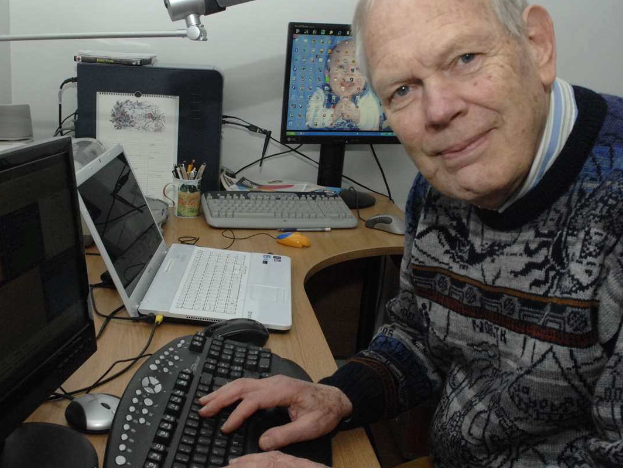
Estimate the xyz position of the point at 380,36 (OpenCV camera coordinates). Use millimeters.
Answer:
(89, -260, 892)

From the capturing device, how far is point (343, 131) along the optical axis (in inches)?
81.2

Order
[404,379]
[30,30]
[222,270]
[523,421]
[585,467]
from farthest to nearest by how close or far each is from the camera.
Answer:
[30,30]
[222,270]
[404,379]
[523,421]
[585,467]

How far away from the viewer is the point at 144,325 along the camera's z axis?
3.92ft

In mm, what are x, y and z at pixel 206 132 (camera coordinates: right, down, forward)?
(-307, -296, 1917)

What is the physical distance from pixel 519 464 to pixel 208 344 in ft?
1.57

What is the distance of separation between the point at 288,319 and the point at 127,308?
298mm

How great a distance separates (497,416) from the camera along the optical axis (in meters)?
0.96

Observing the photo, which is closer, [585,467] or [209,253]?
[585,467]

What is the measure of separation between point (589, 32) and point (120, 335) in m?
1.93

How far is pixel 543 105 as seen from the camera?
2.92 ft

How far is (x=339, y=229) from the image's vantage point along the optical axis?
188cm

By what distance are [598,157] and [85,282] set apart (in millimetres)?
683

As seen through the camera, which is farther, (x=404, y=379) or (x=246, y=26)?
(x=246, y=26)

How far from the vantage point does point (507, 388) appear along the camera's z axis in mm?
942

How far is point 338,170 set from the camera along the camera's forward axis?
2183 millimetres

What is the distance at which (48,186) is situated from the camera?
2.57 ft

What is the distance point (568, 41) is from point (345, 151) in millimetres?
834

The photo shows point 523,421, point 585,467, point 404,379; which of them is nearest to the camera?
point 585,467

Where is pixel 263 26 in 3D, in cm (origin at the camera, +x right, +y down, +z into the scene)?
(-16, -66, 212)

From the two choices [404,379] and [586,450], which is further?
[404,379]

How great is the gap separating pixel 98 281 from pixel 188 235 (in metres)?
0.37

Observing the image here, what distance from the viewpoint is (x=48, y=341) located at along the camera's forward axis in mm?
796
